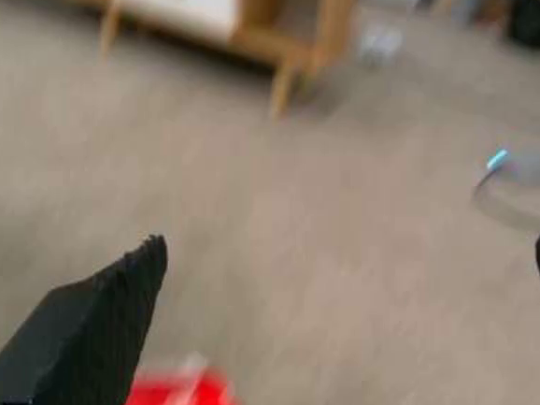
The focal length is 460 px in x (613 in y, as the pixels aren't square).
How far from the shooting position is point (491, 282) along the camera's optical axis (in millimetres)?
888

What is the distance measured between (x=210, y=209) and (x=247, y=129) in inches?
13.86

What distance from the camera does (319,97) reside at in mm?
1539

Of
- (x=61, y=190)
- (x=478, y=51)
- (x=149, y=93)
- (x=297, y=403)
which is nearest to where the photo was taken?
(x=297, y=403)

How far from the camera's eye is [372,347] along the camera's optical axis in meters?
0.723

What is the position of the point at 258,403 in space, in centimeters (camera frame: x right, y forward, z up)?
(-1.5, 62.4, -21.0)

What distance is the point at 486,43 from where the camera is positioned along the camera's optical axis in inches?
100.92

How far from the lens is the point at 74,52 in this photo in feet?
4.942

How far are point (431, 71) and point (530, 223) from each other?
1002mm

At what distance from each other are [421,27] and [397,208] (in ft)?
5.997

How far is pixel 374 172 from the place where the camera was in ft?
3.903

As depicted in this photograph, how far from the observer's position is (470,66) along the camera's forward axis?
83.78 inches

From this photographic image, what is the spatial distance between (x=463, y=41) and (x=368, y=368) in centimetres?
222.6

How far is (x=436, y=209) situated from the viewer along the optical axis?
1089 mm

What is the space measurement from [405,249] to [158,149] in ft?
1.984

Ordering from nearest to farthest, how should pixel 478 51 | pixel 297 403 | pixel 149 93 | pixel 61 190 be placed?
1. pixel 297 403
2. pixel 61 190
3. pixel 149 93
4. pixel 478 51

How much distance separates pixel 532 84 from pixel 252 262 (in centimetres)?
184.4

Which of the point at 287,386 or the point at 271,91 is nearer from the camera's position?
the point at 287,386

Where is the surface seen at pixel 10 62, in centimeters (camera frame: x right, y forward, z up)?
(-72.2, 139.0, 29.1)

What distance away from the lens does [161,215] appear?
3.055 ft

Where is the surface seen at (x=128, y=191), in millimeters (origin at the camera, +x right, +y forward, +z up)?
(-288, 980, 15)

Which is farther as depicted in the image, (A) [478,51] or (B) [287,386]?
(A) [478,51]
